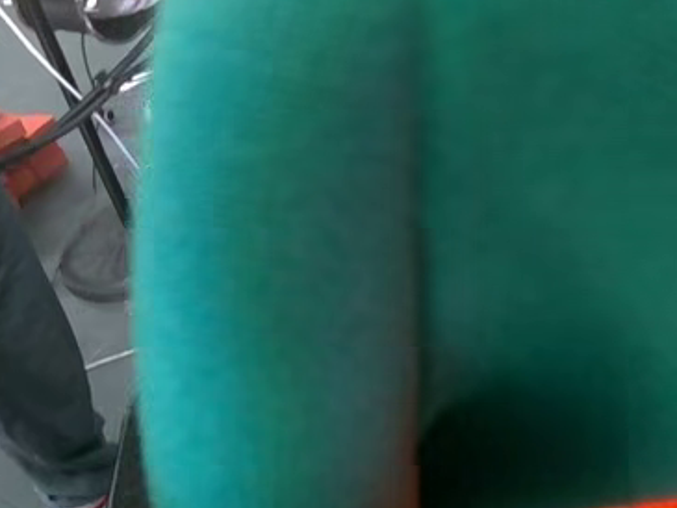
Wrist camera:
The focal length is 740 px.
[request] What's the distance to point (255, 316) from the camera position?
[reply] Depth: 53 mm.
[request] distance point (611, 471) and point (216, 147)
[reply] My estimate is 44 mm.
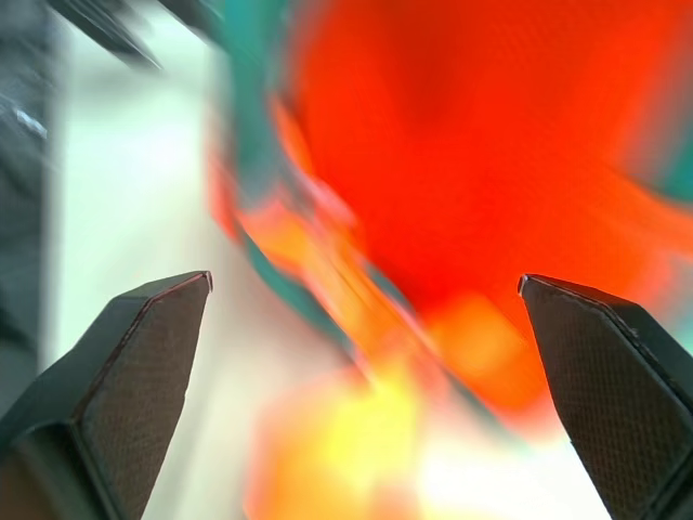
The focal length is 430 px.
[request] What's the distance to point (565, 393) from the camera position?
[reply] Depth: 84 mm.
[request] distance point (156, 466) and point (587, 360)
[reply] My estimate is 79 mm.
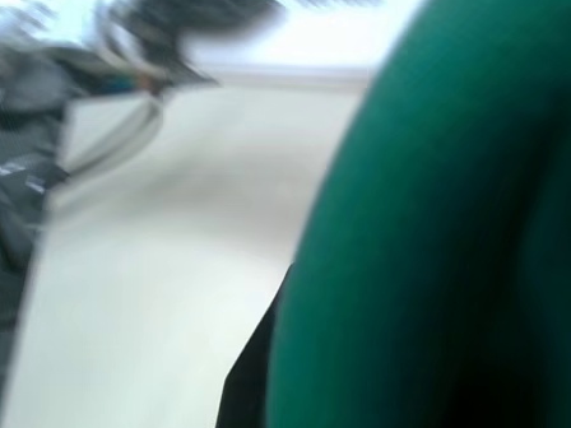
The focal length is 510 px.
[request] What's the distance to point (476, 98) from the camera position?
[reply] Depth: 54 mm.
[request] distance point (143, 56) and point (414, 229)
[reply] My estimate is 249 mm.
